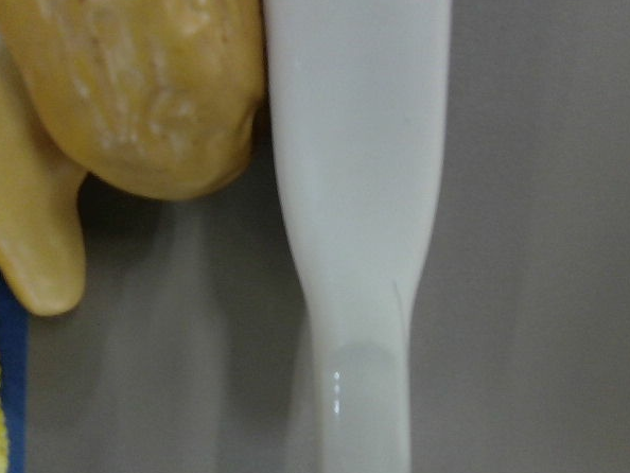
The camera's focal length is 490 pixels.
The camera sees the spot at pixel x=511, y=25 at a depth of 15.4 centimeters.
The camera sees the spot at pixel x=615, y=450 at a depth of 19.6 centimeters.
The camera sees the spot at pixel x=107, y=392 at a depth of 16.6 centimeters.
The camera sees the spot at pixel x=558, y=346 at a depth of 18.1 centimeters.
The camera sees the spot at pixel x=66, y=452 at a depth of 16.9 centimeters.
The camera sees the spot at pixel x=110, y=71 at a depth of 10.6 centimeters.
